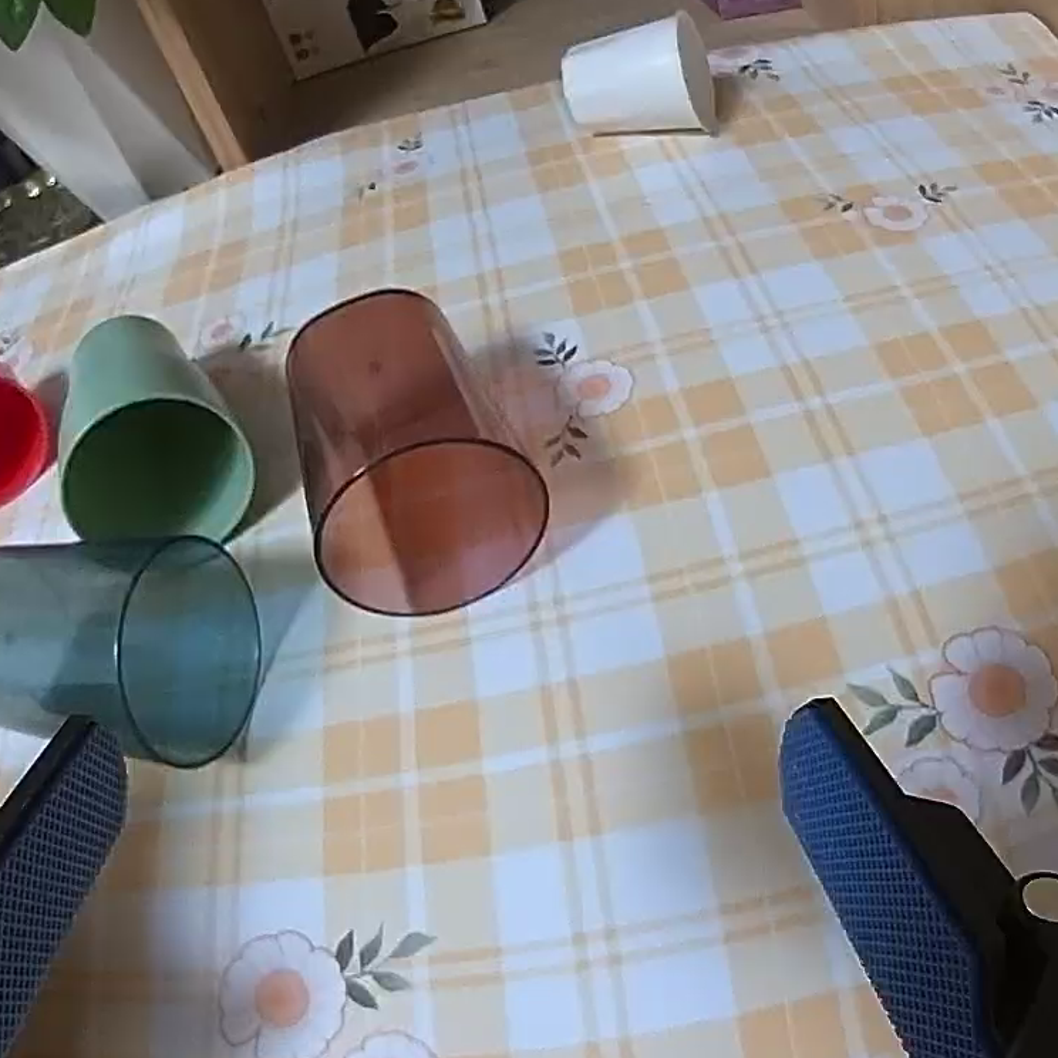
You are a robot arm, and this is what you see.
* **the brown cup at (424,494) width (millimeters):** 58
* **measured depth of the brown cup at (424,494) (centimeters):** 23.8
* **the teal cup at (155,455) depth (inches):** 13.1
